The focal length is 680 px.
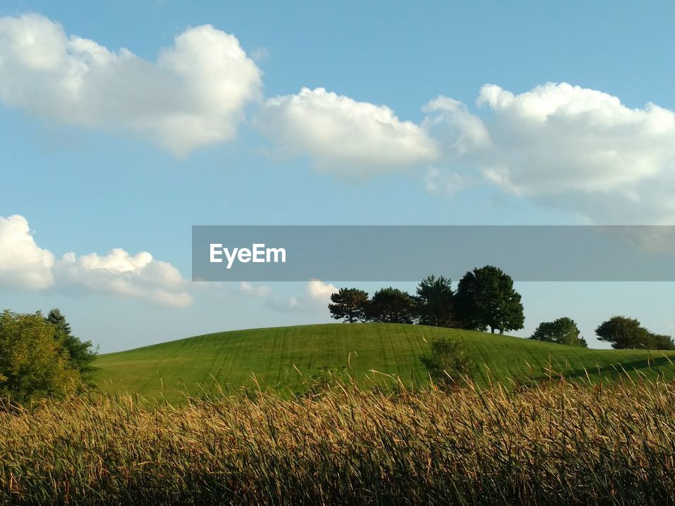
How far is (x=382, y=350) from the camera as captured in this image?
262 feet

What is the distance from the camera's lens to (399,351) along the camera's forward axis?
3085 inches

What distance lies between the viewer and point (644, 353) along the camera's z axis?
263 feet

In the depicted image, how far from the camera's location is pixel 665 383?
394 inches

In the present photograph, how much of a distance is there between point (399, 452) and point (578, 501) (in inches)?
84.1

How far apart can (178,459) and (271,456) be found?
67.3 inches

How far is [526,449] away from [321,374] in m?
20.2

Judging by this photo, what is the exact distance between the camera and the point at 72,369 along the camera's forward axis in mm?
52528

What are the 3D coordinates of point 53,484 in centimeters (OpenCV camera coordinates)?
(-423, 345, 1006)

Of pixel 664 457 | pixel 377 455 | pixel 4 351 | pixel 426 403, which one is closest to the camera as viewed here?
pixel 664 457

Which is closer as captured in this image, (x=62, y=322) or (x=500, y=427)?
(x=500, y=427)

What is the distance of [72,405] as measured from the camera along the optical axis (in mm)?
14607

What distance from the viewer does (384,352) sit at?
78.7m

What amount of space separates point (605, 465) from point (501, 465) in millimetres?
1060

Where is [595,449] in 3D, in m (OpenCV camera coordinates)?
(2.72, 2.08, 7.23)

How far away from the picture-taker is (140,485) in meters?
9.98

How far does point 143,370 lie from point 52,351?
28.6 metres

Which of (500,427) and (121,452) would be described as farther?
(121,452)

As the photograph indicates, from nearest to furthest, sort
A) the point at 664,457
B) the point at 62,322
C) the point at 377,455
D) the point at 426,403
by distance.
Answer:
the point at 664,457
the point at 377,455
the point at 426,403
the point at 62,322

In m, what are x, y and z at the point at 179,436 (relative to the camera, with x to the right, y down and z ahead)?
(-2.44, 2.85, 10.49)

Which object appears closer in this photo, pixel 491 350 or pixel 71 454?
pixel 71 454

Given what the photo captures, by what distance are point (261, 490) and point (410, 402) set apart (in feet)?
8.05

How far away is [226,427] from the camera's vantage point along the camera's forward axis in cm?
1030
